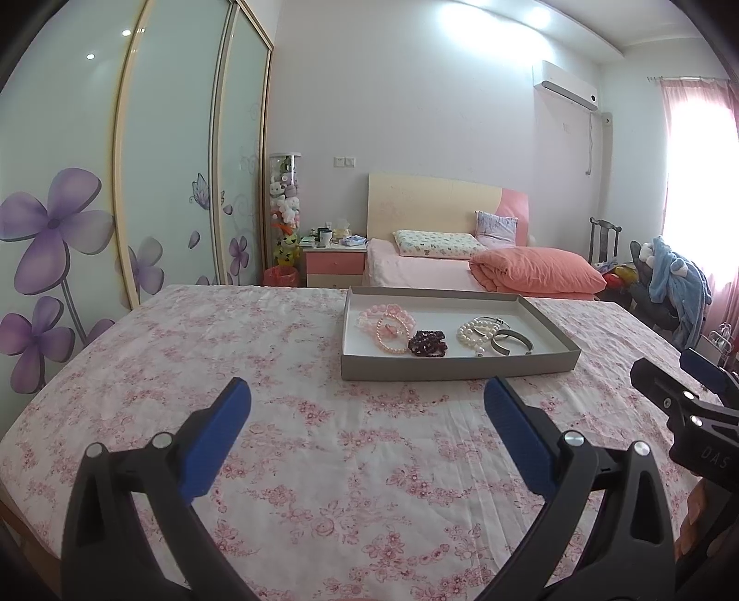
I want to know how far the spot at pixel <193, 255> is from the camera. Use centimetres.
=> Around 121.0 centimetres.
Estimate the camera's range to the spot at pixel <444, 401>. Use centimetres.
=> Around 27.7 centimetres.
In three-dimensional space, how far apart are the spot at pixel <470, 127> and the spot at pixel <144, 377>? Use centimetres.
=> Around 261.8 centimetres.
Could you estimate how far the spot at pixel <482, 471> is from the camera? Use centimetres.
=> Around 19.2 centimetres.
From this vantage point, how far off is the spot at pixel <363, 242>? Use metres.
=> Around 2.128 metres.
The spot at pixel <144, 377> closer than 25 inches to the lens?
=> Yep.
